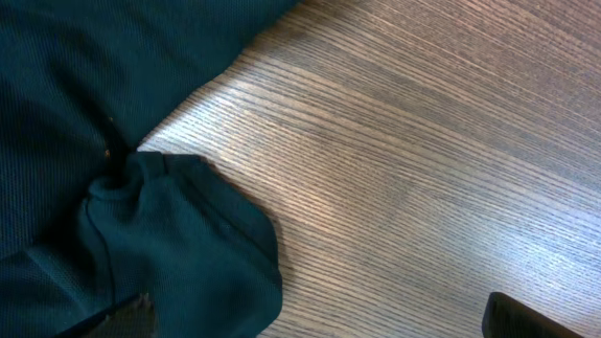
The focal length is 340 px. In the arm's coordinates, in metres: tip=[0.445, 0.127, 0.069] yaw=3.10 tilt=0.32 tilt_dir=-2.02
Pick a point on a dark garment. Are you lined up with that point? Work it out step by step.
Dark garment: at (97, 63)
Spot straight below the gripper: (301, 230)
Error right in the picture ≈ -0.083 m
Error up in the picture ≈ 0.077 m
Picture right, in the arm's axes = (cos(yaw), sin(yaw)) = (cos(3.10), sin(3.10)) = (-0.999, 0.042)
Picture up, in the arm's axes = (-sin(yaw), cos(yaw)) = (-0.042, -0.999)
Move = error right × picture right + error up × picture up = -0.083 × (-0.999, 0.042) + 0.077 × (-0.042, -0.999) = (0.080, -0.080) m
Target = tip + move = (0.445, 0.127) + (0.080, -0.080) = (0.525, 0.047) m
Distance to move = √(0.080² + (-0.080)²) = 0.113 m
Lined up (within 0.02 m)? 0.113 ≥ 0.02, so no
